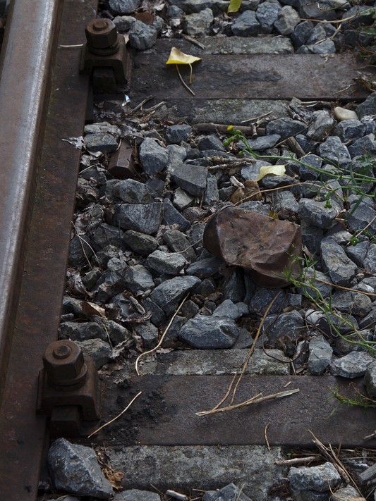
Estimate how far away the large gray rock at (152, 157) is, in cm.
278.9
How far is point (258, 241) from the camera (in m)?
2.494
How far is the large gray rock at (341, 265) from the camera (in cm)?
253.9
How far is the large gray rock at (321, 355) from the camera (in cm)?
230.9
